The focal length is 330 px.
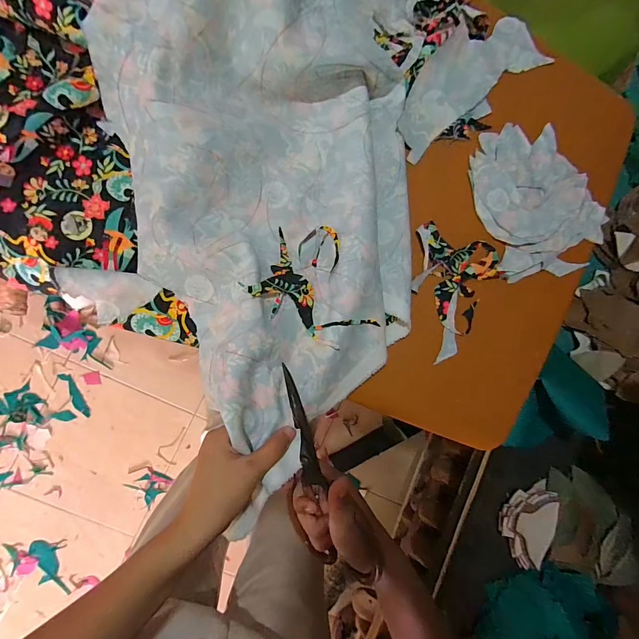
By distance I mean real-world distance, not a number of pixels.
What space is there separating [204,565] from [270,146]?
21.99 inches

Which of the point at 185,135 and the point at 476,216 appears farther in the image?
the point at 476,216

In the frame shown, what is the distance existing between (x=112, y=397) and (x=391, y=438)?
0.85 metres

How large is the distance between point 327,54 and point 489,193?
0.737 ft

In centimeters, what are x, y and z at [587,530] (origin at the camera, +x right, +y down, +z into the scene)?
(35.6, 27.9, 44.1)

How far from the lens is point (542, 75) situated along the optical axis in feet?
1.66

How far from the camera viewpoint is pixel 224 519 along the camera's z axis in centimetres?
26.2

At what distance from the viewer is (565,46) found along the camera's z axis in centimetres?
61.5

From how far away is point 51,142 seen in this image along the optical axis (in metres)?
0.32

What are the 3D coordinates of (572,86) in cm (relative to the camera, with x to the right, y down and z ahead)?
(35.9, -33.0, 47.2)

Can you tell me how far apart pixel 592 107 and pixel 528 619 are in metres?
0.69

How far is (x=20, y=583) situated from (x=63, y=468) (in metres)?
0.33

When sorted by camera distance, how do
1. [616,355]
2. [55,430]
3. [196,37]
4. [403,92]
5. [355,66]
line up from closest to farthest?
1. [196,37]
2. [355,66]
3. [403,92]
4. [616,355]
5. [55,430]

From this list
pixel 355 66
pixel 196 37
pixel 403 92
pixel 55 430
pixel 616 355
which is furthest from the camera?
pixel 55 430

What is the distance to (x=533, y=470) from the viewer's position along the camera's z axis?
476 millimetres

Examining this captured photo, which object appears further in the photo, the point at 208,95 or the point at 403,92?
the point at 403,92

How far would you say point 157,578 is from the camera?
24.7 centimetres

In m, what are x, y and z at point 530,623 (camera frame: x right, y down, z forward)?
(0.285, 0.411, 0.450)

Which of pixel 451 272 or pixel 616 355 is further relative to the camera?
pixel 616 355

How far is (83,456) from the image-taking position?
966mm

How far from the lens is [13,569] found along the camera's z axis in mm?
931

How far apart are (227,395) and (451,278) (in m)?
0.27

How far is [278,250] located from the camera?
1.097 ft
